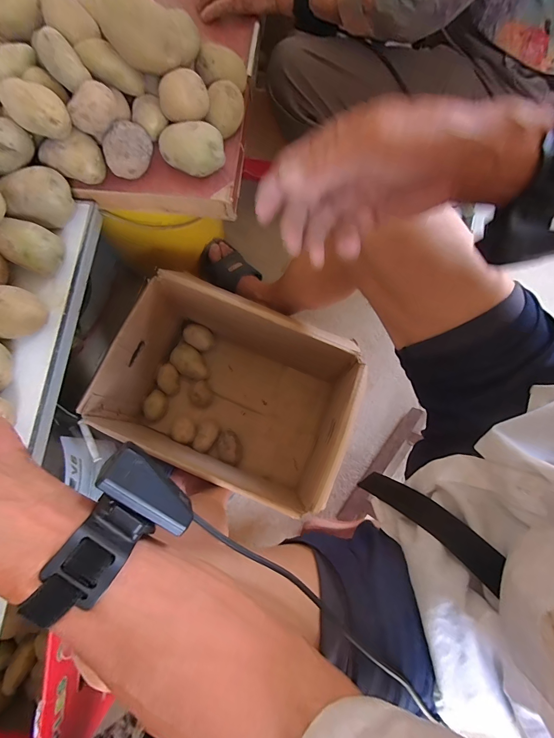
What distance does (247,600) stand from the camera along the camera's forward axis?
244 millimetres

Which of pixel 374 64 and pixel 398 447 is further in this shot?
pixel 398 447

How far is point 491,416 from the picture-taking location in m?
0.381

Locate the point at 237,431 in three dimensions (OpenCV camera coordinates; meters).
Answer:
(-0.089, 0.141, 0.776)

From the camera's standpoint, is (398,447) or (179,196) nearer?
(179,196)

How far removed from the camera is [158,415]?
772 millimetres

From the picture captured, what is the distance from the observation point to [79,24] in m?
0.412

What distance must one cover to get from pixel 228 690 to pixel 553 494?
247mm

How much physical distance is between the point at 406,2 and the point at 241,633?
0.699 m

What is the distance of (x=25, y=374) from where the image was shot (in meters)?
0.405

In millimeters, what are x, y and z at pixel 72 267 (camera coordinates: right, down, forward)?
(-260, -129, 441)

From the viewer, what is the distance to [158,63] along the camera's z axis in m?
0.397

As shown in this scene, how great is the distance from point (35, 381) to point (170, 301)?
0.315 metres

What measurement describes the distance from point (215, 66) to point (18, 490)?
0.524 m

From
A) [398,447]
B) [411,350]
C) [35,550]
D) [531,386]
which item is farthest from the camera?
[398,447]

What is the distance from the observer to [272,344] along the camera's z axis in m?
0.789

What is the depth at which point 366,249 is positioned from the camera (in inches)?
14.71

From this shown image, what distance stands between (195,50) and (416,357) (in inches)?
18.33

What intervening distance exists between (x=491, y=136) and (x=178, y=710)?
1.325ft

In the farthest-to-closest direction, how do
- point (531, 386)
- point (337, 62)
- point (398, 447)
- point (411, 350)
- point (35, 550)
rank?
1. point (398, 447)
2. point (337, 62)
3. point (411, 350)
4. point (531, 386)
5. point (35, 550)

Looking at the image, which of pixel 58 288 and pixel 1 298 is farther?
pixel 58 288

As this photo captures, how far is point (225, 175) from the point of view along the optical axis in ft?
1.493

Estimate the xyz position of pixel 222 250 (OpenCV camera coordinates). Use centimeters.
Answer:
(-12.5, -27.1, 79.2)
